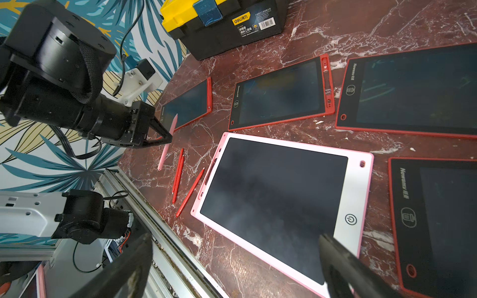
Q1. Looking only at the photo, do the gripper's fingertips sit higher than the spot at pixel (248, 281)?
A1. Yes.

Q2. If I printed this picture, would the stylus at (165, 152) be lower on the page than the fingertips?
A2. No.

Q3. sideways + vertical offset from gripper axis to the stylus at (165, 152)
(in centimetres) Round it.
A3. Left 18 cm, then down 12 cm.

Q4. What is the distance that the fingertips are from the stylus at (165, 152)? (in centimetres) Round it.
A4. ~39 cm.

